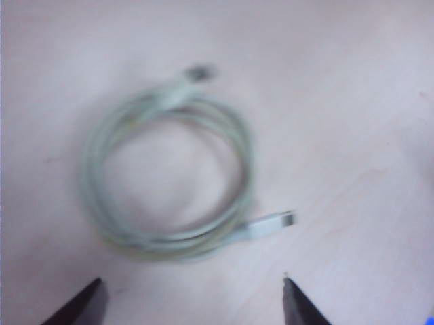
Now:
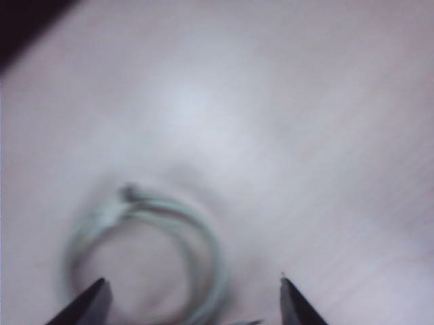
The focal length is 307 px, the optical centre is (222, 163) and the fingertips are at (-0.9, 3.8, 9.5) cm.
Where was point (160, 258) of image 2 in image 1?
[193, 159]
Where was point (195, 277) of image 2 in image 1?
[227, 177]
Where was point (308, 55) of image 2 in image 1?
out of view
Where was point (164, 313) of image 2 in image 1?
[197, 210]
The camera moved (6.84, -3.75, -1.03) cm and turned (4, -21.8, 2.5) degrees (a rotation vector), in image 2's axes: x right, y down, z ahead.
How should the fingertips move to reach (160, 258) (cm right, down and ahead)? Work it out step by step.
In image 1: (193, 159)
Lens distortion: small
Corrected for the turn = (193, 159) rotated by (-4, 21.8, -2.5) degrees = (313, 180)
Disparity in x = 313 - 160 = 153 px
Pixels from centre = 313 - 222 = 91 px
Depth = (focal length · move right - pixels from centre · move ahead) / disparity = (307 · 6.84 - 91 · (-1.03)) / 153 = (2099.88 - (-93.73)) / 153 = 2193.61 / 153 = 14.3 cm
Right of the camera = (x - centre x) · depth / focal length = (160 - 222) · 14.3 / 307 = -2.9 cm
Down from the camera = (y - centre y) · depth / focal length = (258 - 163) · 14.3 / 307 = 4.4 cm
From the fingertips = (right, down, depth) - fingertips = (-2.9, 4.4, 14.3) - (-0.9, 3.8, 9.5) = (-2.0, 0.6, 4.8) cm
Between the fingers? no
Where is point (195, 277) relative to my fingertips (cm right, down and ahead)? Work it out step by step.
In image 1: (227, 177)
Lens distortion: small
Corrected for the turn = (227, 177) rotated by (-4, 21.8, -2.5) degrees = (352, 198)
Disparity in x = 352 - 195 = 157 px
Pixels from centre = 352 - 222 = 130 px
Depth = (focal length · move right - pixels from centre · move ahead) / disparity = (307 · 6.84 - 130 · (-1.03)) / 157 = (2099.88 - (-133.9)) / 157 = 2233.78 / 157 = 14.2 cm
Right of the camera = (x - centre x) · depth / focal length = (195 - 222) · 14.2 / 307 = -1.2 cm
Down from the camera = (y - centre y) · depth / focal length = (277 - 163) · 14.2 / 307 = 5.3 cm
From the fingertips = (right, down, depth) - fingertips = (-1.2, 5.3, 14.2) - (-0.9, 3.8, 9.5) = (-0.3, 1.5, 4.7) cm
Between the fingers? no
